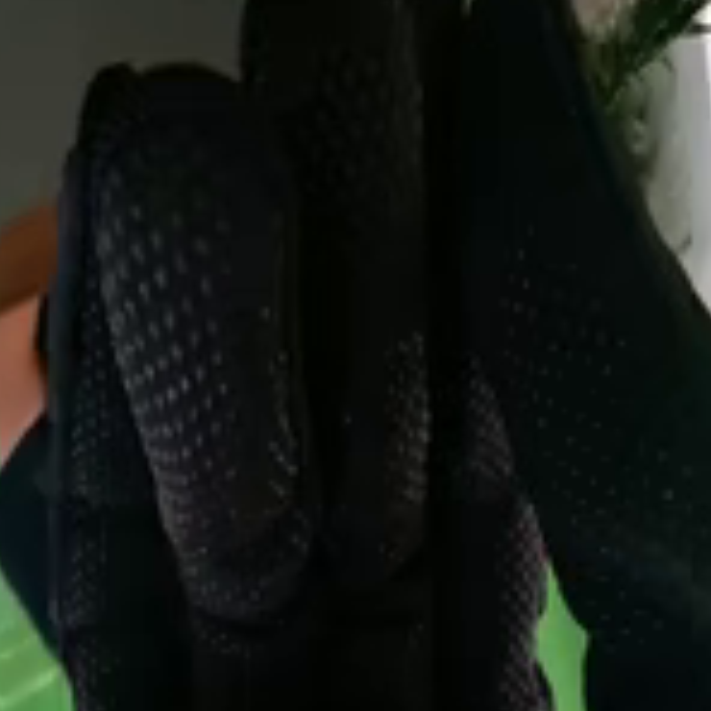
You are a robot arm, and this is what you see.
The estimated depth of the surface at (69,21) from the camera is 7 inches.
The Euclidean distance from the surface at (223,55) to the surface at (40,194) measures 4 inches.
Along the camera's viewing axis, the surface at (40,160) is 9 inches out.
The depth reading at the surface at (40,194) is 10 inches.
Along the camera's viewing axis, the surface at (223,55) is 9 inches out.
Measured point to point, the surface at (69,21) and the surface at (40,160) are 3 inches apart.
